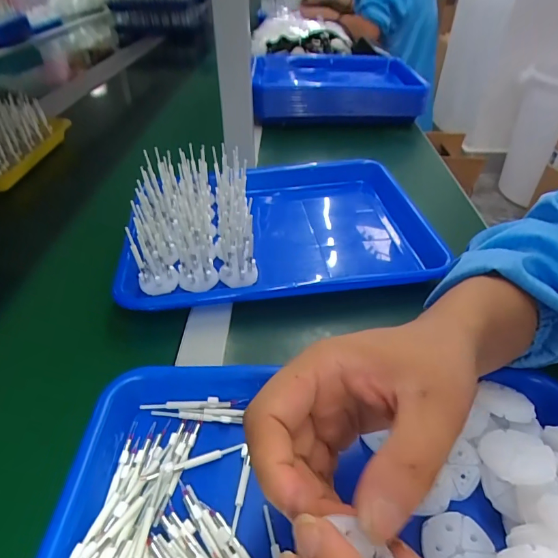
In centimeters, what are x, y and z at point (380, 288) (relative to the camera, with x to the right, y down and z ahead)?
(10.2, 0.9, 39.3)

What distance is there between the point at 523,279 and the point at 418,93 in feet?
1.855

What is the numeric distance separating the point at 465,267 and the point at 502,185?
88.49 inches

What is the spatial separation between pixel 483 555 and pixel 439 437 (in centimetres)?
11.9

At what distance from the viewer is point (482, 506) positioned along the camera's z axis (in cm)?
23.4

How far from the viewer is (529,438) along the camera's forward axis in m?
0.242

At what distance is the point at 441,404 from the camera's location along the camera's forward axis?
0.165 m

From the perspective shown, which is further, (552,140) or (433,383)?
(552,140)

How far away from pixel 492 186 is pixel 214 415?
231.9cm

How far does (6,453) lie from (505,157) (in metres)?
2.371

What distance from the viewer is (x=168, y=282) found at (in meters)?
0.386

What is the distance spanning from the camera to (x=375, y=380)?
0.597 feet

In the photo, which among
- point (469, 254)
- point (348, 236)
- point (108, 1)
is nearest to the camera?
point (469, 254)

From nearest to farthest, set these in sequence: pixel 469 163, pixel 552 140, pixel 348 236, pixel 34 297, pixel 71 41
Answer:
pixel 348 236
pixel 34 297
pixel 469 163
pixel 71 41
pixel 552 140

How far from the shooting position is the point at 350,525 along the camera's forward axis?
0.495ft

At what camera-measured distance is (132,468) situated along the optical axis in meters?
0.254

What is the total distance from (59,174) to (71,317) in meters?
0.243

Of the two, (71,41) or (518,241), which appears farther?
(71,41)

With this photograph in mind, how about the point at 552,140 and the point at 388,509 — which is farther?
the point at 552,140

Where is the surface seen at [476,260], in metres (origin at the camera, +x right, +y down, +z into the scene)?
(0.143, -0.013, 0.283)

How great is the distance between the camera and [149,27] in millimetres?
1398

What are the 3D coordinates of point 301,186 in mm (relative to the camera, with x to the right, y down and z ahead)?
(32, -129, 548)

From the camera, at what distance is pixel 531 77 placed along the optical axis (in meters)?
1.891
